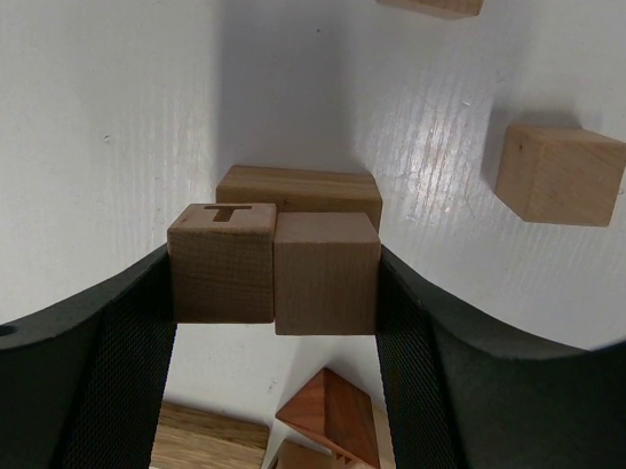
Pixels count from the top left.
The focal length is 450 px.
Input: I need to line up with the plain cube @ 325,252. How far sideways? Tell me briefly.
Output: About 0.015 metres to the right, I think.
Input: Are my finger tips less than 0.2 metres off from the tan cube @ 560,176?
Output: Yes.
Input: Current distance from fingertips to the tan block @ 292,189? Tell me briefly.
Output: I'd put it at 0.024 metres.
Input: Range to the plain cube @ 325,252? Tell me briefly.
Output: 0.124 metres.
